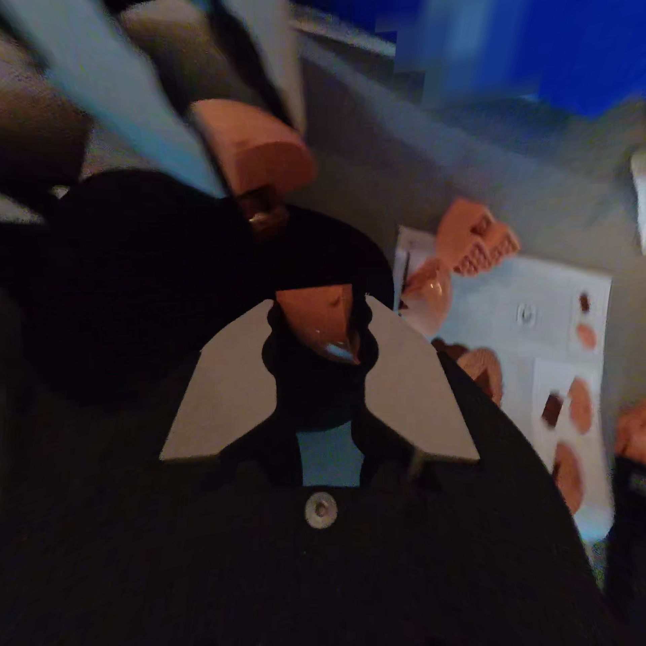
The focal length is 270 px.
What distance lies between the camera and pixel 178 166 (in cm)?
10.2

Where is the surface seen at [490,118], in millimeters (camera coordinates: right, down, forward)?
(123, -149, 198)

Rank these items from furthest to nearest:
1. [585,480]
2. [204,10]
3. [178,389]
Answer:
[585,480] > [204,10] > [178,389]

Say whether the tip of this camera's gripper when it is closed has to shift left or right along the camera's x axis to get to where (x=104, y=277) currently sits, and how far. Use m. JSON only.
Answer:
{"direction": "left", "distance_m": 0.105}

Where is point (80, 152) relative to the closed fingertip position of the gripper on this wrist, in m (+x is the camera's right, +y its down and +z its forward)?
(-0.180, -0.117, 0.059)

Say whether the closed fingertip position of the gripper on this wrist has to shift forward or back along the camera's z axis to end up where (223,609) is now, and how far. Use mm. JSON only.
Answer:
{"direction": "back", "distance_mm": 104}

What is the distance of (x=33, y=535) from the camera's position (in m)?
0.134

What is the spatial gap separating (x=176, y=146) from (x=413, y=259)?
14.2 centimetres

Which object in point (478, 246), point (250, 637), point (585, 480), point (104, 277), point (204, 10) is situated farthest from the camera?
point (585, 480)

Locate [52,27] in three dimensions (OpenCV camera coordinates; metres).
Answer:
(-0.074, -0.080, 0.074)

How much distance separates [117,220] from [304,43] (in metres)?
0.162

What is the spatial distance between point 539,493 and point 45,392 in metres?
0.204

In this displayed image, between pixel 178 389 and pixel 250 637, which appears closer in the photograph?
pixel 250 637

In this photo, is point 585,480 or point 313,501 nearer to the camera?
point 313,501

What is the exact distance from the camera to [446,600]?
1.56 inches

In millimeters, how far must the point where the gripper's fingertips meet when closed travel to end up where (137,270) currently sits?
93

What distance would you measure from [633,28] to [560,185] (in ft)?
0.271

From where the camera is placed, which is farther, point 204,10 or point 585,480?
point 585,480

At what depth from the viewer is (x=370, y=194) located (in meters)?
0.178

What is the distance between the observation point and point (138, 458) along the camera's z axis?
0.061 m

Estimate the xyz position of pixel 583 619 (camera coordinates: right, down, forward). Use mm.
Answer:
(39, 44, 41)

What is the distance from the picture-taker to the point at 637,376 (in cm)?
21.3

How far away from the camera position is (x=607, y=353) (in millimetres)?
209

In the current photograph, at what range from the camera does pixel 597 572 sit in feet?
0.641

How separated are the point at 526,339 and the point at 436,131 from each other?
161 mm

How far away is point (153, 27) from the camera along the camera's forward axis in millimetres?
157

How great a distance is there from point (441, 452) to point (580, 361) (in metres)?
0.218
